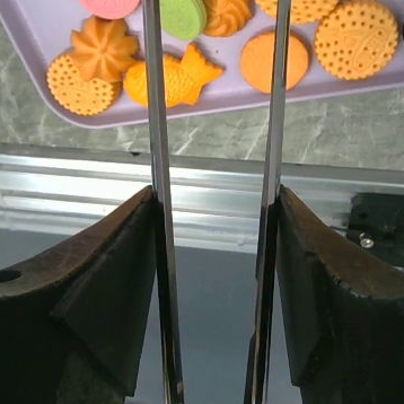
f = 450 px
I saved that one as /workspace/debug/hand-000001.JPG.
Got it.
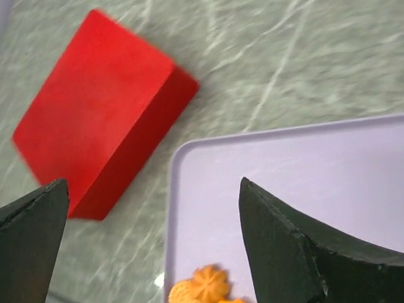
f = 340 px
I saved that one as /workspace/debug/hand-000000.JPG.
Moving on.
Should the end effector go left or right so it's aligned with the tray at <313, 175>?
right

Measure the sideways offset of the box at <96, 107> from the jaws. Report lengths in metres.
0.085 m left

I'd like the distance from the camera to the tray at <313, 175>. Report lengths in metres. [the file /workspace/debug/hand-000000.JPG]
0.337 m

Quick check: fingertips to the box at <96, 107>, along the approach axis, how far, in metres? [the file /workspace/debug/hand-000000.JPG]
0.247 m

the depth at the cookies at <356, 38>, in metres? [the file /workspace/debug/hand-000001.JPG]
0.255 m

